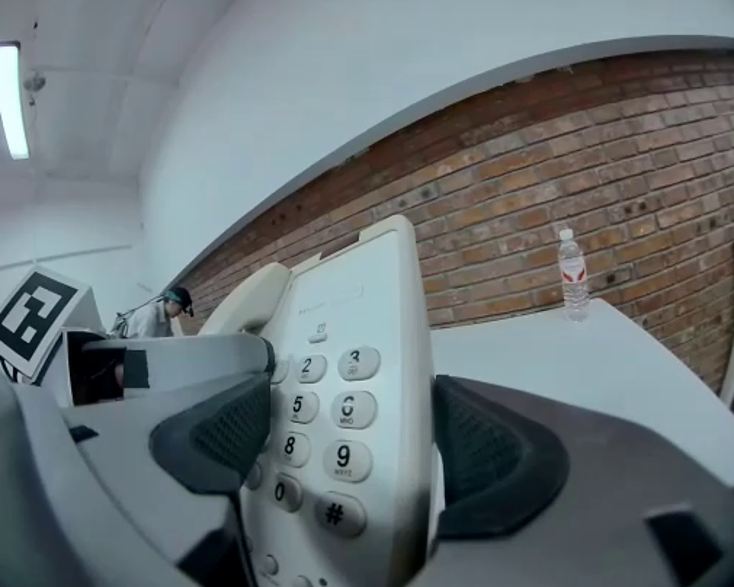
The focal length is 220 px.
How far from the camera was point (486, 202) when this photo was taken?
1.988 feet

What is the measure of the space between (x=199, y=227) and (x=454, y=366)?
5.070 feet

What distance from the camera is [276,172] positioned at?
2.472 ft

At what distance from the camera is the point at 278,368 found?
0.353ft

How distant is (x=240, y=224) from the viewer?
39.92 inches

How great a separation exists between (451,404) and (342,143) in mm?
754

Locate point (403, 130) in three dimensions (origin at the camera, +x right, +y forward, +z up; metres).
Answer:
(0.137, 0.642, 0.563)

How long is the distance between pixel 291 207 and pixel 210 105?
3.150 ft

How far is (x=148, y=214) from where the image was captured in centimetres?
170.8

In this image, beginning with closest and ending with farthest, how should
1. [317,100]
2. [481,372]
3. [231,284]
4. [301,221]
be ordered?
[481,372] → [317,100] → [301,221] → [231,284]

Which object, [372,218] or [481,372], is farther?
[372,218]

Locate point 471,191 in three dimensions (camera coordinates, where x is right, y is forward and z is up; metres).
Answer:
(0.334, 0.616, 0.313)

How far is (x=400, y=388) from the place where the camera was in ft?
0.251

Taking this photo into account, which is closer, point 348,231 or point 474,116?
point 474,116

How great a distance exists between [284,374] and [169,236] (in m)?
2.225

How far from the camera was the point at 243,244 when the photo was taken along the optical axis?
117.6 cm

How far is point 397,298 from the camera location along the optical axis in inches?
3.80

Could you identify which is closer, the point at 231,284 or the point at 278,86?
the point at 278,86

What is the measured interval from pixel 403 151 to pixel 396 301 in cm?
76.2

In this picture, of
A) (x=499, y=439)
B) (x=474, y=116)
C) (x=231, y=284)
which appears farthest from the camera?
(x=231, y=284)

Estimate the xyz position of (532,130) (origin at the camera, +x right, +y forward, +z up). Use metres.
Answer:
(0.516, 0.476, 0.473)

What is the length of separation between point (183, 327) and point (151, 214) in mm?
1353

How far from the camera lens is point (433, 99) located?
0.479m
